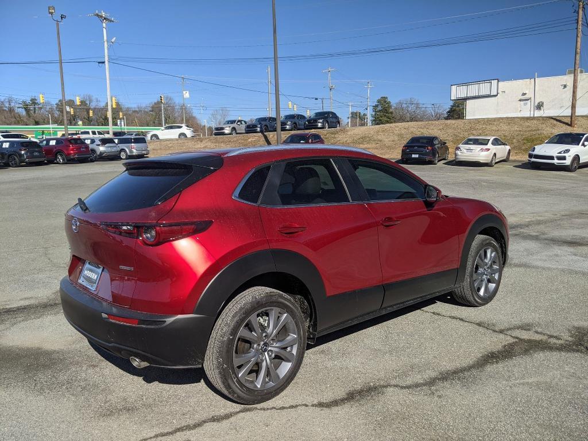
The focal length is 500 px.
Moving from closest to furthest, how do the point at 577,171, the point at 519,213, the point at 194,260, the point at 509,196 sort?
the point at 194,260 < the point at 519,213 < the point at 509,196 < the point at 577,171

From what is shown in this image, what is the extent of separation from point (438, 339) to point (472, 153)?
23.8 m

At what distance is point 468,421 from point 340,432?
0.80 m

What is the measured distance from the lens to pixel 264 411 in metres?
3.26

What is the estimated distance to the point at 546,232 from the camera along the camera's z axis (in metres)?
9.32

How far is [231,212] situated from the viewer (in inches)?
127

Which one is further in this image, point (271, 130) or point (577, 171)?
point (271, 130)

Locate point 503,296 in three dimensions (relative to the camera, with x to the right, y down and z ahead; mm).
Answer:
(2320, 843, 5520)

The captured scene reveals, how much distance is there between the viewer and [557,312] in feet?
16.4

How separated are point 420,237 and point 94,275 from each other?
8.74 feet

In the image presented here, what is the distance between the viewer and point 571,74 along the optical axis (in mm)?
56062

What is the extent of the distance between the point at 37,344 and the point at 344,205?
295cm

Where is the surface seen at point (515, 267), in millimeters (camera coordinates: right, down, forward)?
(3017, 636, 6770)

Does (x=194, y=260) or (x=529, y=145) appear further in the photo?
(x=529, y=145)

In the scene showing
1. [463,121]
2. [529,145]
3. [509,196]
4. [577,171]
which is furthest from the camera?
[463,121]

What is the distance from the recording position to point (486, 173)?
23.1 m

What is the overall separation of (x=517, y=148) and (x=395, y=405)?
3396 centimetres

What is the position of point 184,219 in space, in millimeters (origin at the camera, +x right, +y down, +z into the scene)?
(-668, -9, 3043)

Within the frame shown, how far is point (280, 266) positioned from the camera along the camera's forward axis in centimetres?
331

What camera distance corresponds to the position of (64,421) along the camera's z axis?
3137 mm

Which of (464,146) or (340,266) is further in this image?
(464,146)

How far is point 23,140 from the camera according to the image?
31484mm

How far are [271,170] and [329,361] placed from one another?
1.59 metres
